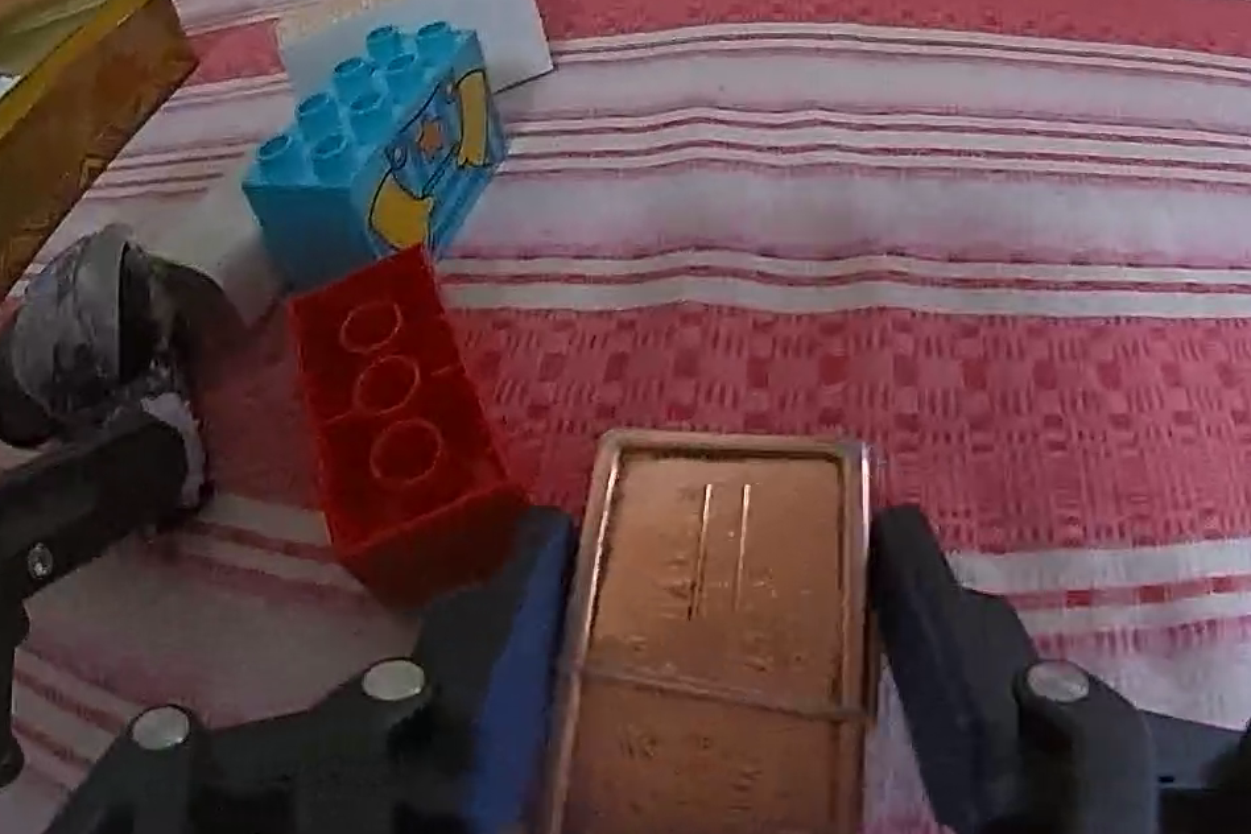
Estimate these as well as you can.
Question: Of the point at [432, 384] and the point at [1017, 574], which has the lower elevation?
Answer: point at [1017, 574]

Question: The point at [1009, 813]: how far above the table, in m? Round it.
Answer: 0.04

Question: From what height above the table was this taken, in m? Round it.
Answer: 0.12

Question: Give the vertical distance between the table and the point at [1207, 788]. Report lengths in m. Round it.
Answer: 0.04

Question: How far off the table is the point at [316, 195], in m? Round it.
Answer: 0.03

